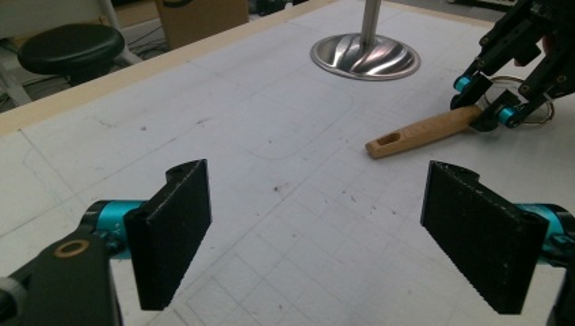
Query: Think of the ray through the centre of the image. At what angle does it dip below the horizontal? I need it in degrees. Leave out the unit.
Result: 42
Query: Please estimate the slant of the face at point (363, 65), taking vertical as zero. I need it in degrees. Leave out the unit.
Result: 80
